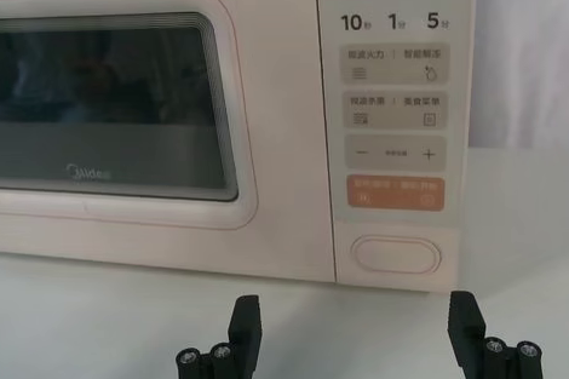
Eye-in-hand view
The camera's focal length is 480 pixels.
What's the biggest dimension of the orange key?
~2.3 inches

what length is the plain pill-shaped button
~2.2 inches

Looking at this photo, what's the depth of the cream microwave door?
~13.5 inches

